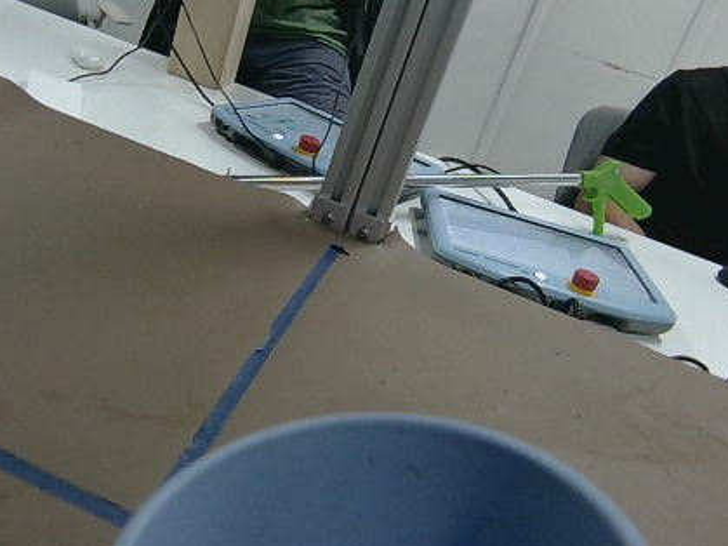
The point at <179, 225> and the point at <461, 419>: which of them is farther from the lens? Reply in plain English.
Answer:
Looking at the point at <179, 225> and the point at <461, 419>, the one further back is the point at <179, 225>.
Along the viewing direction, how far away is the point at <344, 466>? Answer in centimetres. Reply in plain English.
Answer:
The point at <344, 466> is at a depth of 15.0 cm.
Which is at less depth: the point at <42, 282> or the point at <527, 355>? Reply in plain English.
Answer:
The nearer to the camera, of the point at <42, 282> and the point at <527, 355>, is the point at <42, 282>.
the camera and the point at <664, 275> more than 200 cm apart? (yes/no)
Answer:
No.
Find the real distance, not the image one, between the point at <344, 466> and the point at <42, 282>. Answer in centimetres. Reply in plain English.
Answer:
In the real scene, the point at <344, 466> and the point at <42, 282> are separated by 36.8 cm, point to point.
